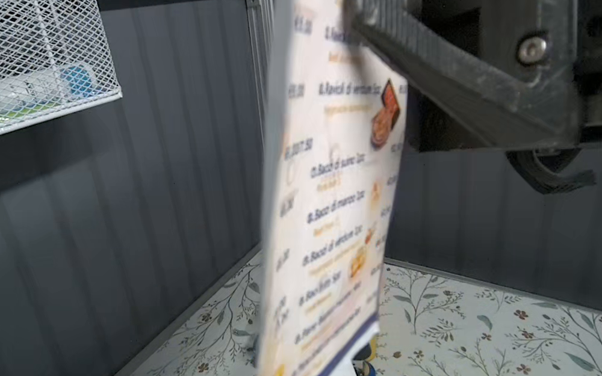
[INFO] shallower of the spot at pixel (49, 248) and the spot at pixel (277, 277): spot at pixel (277, 277)
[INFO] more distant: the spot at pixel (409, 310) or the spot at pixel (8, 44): spot at pixel (409, 310)
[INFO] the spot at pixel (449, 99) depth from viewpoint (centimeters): 11.5
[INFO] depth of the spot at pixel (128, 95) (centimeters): 51.2
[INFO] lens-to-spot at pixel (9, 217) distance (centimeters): 40.4
